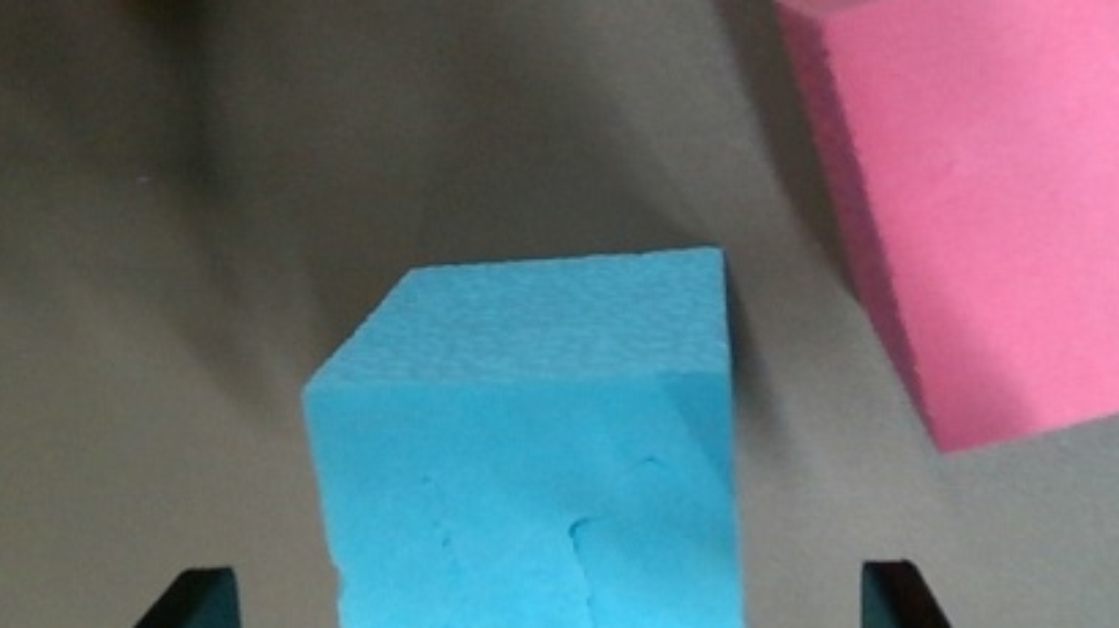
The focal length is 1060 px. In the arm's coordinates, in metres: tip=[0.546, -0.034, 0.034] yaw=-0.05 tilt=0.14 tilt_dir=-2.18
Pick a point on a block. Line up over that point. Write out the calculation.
Block: pixel (539, 501)
Going straight down, the gripper lands at: (553, 577)
Error right in the picture ~ 0.002 m
Error up in the picture ~ 0.024 m
Picture right, in the arm's axes = (cos(yaw), sin(yaw)) = (cos(-0.05), sin(-0.05)) = (0.999, -0.050)
Picture up, in the arm's axes = (-sin(yaw), cos(yaw)) = (0.050, 0.999)
Move = error right * picture right + error up * picture up = 0.002 * (0.999, -0.050) + 0.024 * (0.050, 0.999) = (0.003, 0.024) m
Target = tip + move = (0.546, -0.034) + (0.003, 0.024) = (0.549, -0.010) m
Length of the move = sqrt(0.003**2 + 0.024**2) = 0.024 m
Lined up before moving (within 0.02 m)? 0.024 >= 0.02, so no
